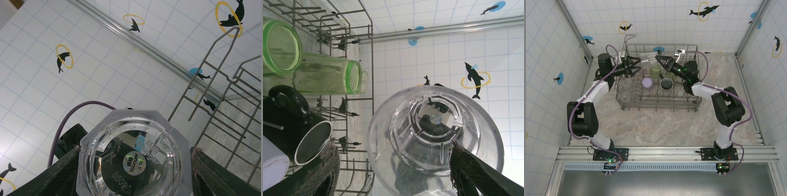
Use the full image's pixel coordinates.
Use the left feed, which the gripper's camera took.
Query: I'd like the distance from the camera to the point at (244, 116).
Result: 49.8cm
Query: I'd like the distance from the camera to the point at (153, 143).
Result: 10.4cm
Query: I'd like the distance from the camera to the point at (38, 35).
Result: 67.7cm
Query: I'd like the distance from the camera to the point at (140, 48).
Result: 71.3cm
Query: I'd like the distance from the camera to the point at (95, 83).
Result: 68.3cm
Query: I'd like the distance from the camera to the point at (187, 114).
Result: 71.2cm
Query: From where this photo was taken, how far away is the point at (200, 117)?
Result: 71.7cm
